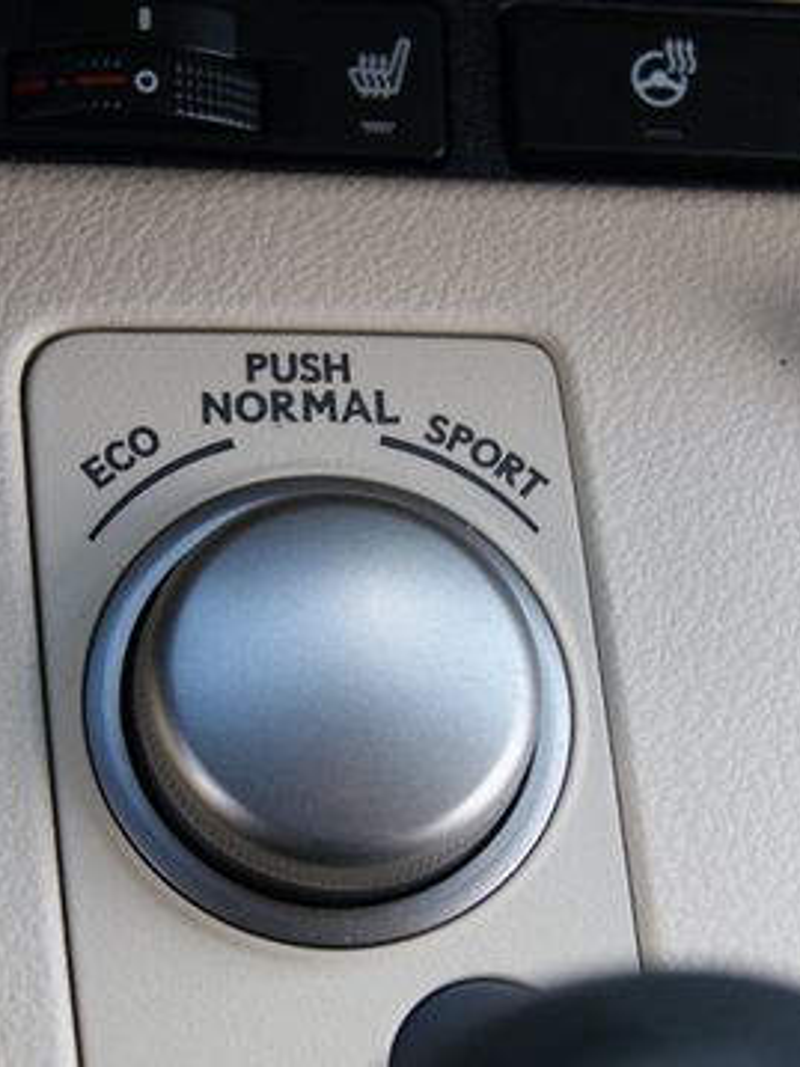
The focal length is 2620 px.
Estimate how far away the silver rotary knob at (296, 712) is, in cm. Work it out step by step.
Edges: (79, 712), (573, 712)
True size ≈ 4.6 cm
Apparent size = 573 - 79 = 494 px
Distance = focal length × true size / apparent size = 2620 × 4.6 / 494 = 24.4 cm
